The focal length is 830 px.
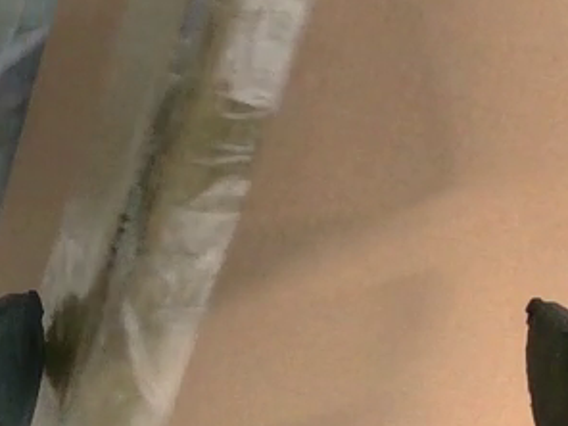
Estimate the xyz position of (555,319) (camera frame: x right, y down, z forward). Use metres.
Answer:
(0.043, 0.017, 0.130)

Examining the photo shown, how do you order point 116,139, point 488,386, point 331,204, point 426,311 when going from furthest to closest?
point 488,386
point 426,311
point 331,204
point 116,139

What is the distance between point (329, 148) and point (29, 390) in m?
0.068

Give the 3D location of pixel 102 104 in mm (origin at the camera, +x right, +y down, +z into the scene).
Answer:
(-32, -19, 147)

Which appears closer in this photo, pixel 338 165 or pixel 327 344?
pixel 338 165

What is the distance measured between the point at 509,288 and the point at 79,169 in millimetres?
109

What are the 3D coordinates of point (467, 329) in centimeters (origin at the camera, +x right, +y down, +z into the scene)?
(4.5, 2.8, 20.1)

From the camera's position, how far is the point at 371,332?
0.184 meters

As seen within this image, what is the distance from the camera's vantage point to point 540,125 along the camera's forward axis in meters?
0.181

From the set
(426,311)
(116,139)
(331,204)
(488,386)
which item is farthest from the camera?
(488,386)

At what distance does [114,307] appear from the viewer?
142 millimetres

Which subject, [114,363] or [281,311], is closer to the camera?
[114,363]

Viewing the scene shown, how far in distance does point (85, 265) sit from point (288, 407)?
0.061m

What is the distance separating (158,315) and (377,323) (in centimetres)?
5.6

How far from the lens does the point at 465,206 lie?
18.0 centimetres

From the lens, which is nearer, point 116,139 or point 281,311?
point 116,139

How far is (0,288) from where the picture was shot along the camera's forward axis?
185 millimetres

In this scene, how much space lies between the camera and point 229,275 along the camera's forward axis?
0.156m

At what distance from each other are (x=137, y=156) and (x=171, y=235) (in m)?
0.015

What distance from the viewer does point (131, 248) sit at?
0.140 meters

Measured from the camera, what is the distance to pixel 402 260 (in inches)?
7.01

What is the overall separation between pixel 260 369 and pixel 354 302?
0.080ft

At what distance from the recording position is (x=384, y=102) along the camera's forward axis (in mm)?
156
